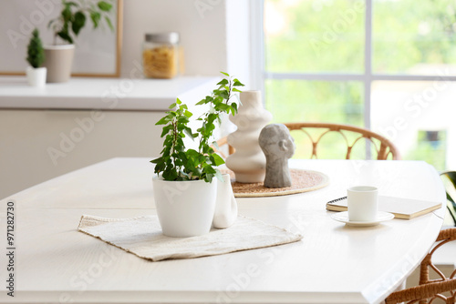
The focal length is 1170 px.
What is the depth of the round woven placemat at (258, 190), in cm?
295.4
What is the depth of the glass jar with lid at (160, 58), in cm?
437.3
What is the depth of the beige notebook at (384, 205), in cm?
269.6
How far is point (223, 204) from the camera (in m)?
2.552
